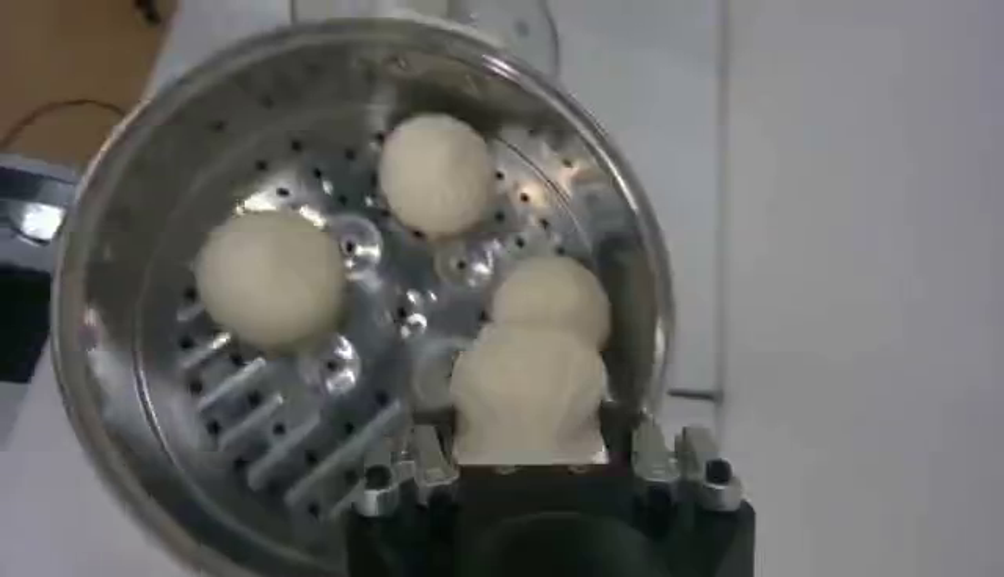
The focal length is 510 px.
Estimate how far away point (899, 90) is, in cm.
40.0
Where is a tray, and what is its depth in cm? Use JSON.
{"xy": [369, 298], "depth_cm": 31.2}
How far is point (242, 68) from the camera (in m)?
0.256
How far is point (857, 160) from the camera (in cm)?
42.6
